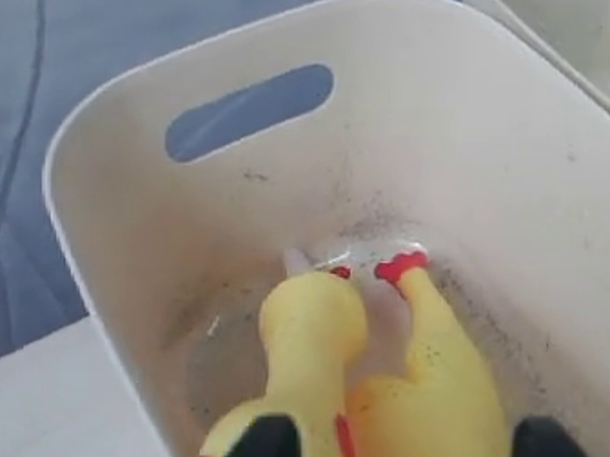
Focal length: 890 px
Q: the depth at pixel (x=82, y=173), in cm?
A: 33.2cm
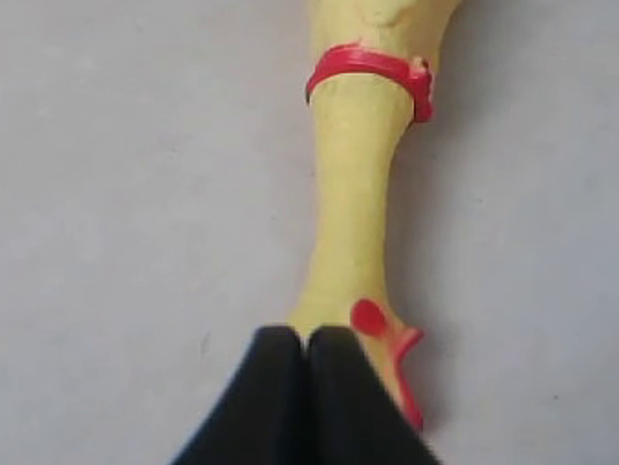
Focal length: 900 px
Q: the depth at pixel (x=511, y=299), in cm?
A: 35.5cm
